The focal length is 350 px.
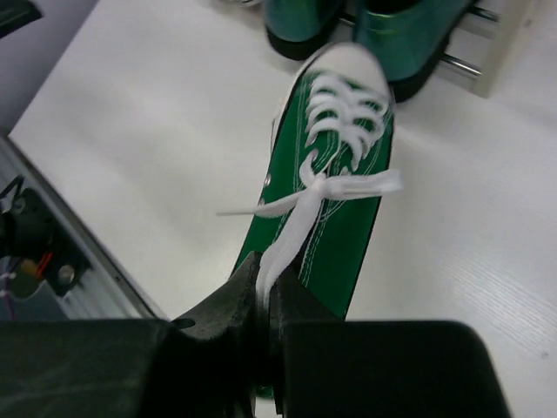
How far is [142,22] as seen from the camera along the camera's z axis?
1.831 ft

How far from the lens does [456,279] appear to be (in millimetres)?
331

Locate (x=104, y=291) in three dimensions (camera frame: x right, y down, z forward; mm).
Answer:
(-246, 111, 478)

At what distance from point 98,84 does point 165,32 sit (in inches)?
5.68

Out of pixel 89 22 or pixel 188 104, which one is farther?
pixel 89 22

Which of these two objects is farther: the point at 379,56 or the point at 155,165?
the point at 155,165

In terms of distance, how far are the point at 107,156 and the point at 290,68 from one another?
309mm

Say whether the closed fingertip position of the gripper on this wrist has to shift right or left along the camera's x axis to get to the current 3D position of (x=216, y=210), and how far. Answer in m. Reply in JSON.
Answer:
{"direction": "left", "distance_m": 0.077}

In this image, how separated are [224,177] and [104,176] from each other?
21.3cm

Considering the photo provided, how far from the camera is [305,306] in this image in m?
0.083

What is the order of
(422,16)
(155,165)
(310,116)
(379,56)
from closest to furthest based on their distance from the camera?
1. (310,116)
2. (422,16)
3. (379,56)
4. (155,165)

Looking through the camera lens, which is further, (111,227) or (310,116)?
(111,227)

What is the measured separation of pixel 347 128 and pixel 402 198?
0.631 feet

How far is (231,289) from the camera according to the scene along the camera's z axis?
9.6 centimetres

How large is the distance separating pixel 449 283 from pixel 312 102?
0.233 metres

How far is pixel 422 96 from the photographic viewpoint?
37.5 cm

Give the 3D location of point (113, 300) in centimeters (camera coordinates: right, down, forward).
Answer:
(-22.9, 12.1, 47.0)

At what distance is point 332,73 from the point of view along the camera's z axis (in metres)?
0.236

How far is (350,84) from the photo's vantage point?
9.14 inches

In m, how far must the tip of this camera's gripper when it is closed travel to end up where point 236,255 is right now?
0.276

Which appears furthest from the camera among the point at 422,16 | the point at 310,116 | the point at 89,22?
the point at 89,22

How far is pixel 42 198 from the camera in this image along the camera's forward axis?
0.541m

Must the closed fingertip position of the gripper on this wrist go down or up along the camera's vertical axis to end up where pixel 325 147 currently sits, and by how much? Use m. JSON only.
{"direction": "up", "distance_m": 0.054}

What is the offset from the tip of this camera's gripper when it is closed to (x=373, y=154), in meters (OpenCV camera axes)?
(0.060, -0.053, 0.053)

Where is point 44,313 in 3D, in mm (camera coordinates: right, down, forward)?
(-352, 153, 508)

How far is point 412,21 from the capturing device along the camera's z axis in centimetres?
26.9

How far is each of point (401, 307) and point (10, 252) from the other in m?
0.507
